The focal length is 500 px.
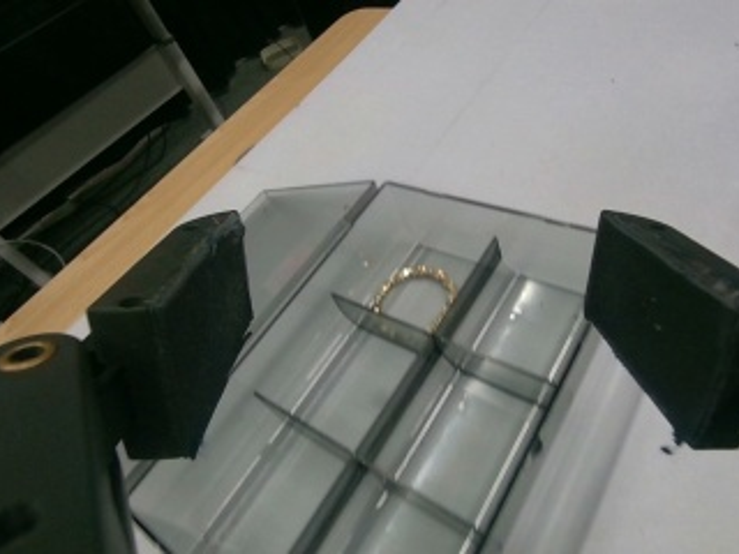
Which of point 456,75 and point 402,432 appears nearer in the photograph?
point 402,432

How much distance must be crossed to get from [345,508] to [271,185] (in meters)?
0.236

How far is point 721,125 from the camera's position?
0.270 m

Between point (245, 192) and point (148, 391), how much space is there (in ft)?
1.017

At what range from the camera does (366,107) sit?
1.295ft

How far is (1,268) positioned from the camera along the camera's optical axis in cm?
147.4

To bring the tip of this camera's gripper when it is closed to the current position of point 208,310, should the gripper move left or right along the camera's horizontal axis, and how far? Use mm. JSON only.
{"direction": "left", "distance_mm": 39}

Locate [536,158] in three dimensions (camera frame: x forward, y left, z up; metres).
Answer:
(0.299, -0.102, 0.072)

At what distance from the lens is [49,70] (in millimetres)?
1401

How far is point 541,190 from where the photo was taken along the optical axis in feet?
0.922

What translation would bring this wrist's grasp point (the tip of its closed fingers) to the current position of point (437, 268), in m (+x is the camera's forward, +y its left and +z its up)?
(0.161, -0.027, 0.000)

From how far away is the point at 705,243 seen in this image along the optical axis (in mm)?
228

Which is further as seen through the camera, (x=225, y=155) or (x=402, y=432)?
(x=225, y=155)

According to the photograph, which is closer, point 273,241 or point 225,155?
point 273,241

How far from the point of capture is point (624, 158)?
0.277 meters

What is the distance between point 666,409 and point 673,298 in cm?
2.0

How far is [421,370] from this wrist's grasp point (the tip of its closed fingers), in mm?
132

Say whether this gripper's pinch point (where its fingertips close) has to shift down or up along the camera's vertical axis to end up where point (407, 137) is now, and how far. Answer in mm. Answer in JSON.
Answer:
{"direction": "up", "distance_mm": 94}

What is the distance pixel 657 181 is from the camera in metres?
0.260

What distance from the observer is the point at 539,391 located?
0.686ft

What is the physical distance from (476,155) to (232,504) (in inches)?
9.41

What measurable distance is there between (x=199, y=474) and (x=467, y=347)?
138 millimetres

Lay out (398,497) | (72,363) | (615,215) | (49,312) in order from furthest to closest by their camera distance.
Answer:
(49,312), (398,497), (615,215), (72,363)

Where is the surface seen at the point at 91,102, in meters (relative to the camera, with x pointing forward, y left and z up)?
(1.509, 0.817, 0.514)

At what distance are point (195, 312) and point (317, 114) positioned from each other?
35.4 cm

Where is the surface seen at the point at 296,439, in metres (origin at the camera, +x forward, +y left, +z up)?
(0.231, 0.033, -0.074)

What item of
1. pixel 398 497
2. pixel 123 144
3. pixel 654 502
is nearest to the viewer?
pixel 654 502
